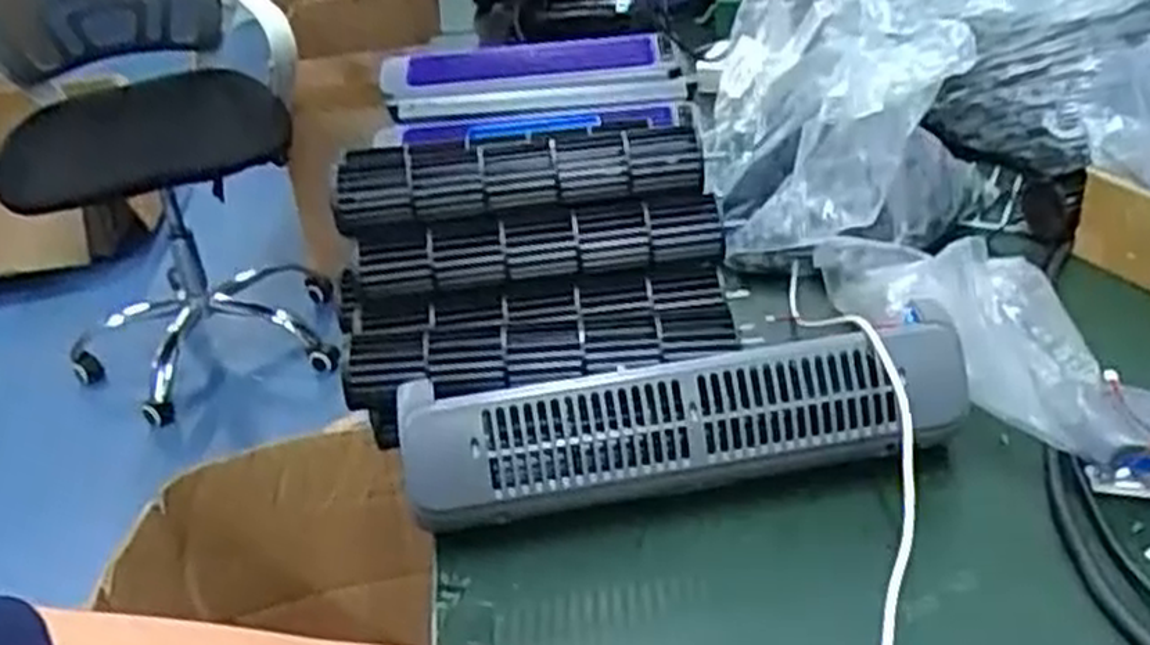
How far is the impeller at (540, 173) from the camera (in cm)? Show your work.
Opposite edges: (333, 196), (700, 146)
Physical size: about 22.0 cm
Apparent size = sqrt((700 - 333)^2 + (196 - 146)^2) = 370 px
Focal length: about 1060 px
Distance from the camera = focal length * physical size / apparent size = 1060 * 22.0 / 370 = 63.0 cm
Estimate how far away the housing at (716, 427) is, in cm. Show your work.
Opposite edges: (401, 458), (967, 391)
Physical size: about 31.3 cm
Apparent size = sqrt((967 - 401)^2 + (458 - 391)^2) = 570 px
Distance from the camera = focal length * physical size / apparent size = 1060 * 31.3 / 570 = 58.2 cm
